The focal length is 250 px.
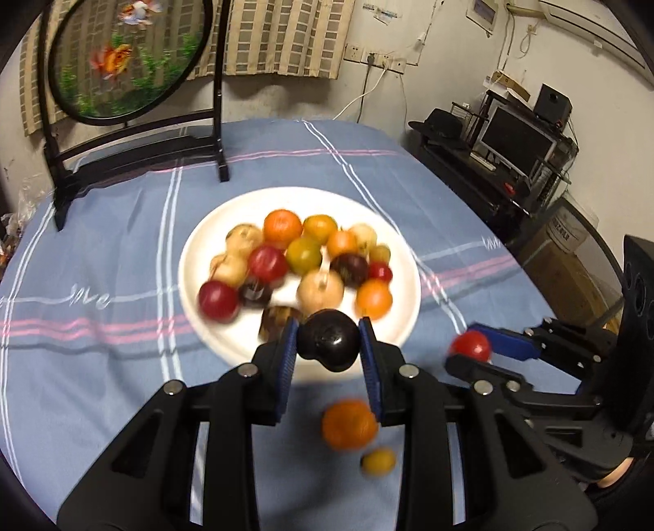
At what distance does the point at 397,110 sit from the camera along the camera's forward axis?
1120mm

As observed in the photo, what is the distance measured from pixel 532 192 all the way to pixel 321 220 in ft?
4.027

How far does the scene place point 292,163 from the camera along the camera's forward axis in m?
0.427

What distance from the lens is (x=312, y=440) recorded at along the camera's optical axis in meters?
0.168

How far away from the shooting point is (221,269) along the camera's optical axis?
8.74 inches

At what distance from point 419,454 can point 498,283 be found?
36.4 cm

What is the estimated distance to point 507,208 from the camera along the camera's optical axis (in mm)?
818

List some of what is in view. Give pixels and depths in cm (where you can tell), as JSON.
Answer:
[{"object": "blue striped tablecloth", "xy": [102, 253]}, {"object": "small yellow fruit", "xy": [378, 462], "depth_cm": 14.5}, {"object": "dark purple fruit", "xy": [327, 343], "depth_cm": 10.4}, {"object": "orange fruit", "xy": [350, 425], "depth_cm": 15.7}, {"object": "white plate", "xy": [213, 229], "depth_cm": 26.9}, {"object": "monitor", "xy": [515, 139], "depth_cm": 96.1}]

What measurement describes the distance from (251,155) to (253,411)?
46.1cm

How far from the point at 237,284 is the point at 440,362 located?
0.728 ft

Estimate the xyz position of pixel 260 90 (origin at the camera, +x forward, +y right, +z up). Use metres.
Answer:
(0.850, -0.277, 0.705)

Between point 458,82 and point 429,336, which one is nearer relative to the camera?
point 429,336

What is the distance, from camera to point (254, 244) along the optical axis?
0.843 feet

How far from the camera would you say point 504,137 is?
1027 millimetres

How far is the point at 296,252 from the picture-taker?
0.833 feet

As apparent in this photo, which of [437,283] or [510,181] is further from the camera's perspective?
[510,181]

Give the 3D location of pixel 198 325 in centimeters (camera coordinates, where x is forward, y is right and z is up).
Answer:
(18.2, -10.5, -5.5)

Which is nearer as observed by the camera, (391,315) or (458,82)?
(391,315)
